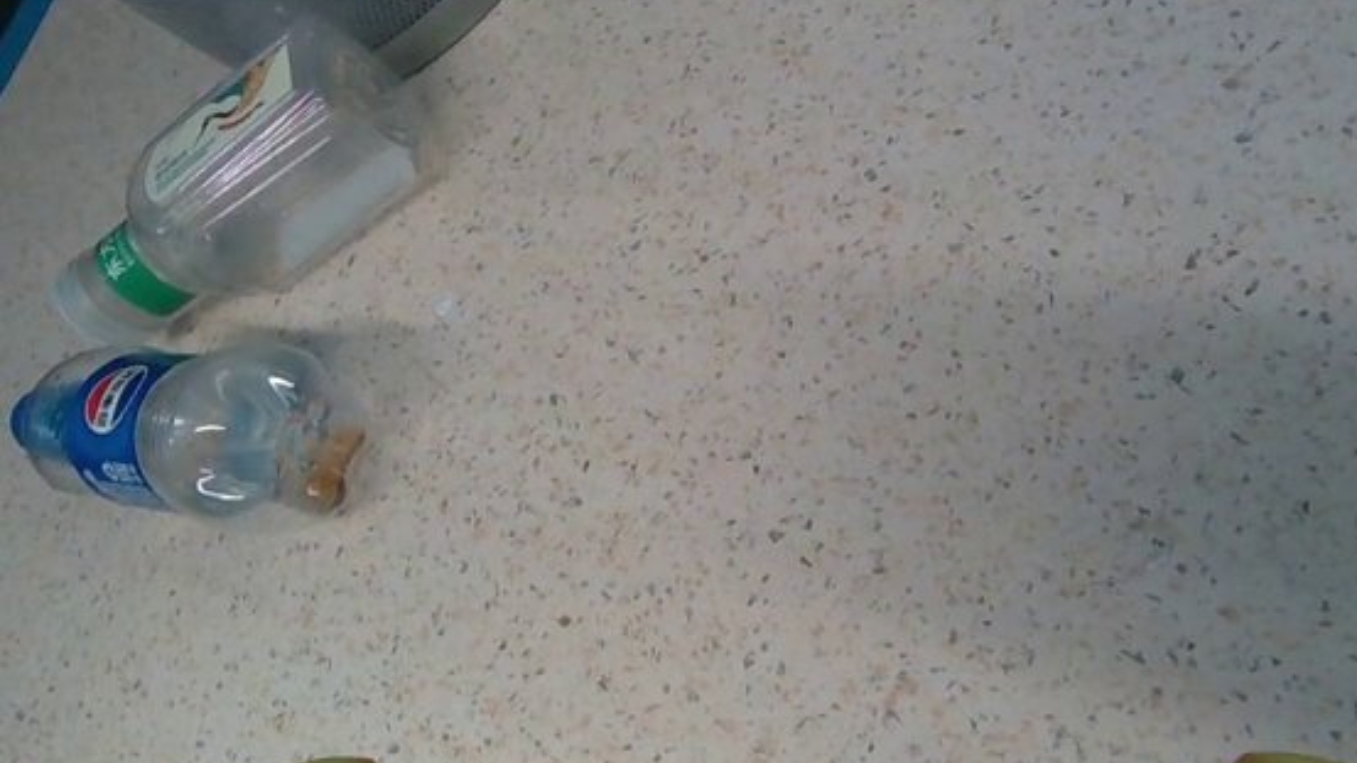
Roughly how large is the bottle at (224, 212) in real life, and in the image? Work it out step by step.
Physical size ≈ 16.3 cm
Edges: (83, 330), (390, 74)
Size in pixels = √((390 - 83)² + (330 - 74)²) = 400 px
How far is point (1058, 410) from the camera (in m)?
0.242
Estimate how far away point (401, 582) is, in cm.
31.5
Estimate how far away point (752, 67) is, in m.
0.326
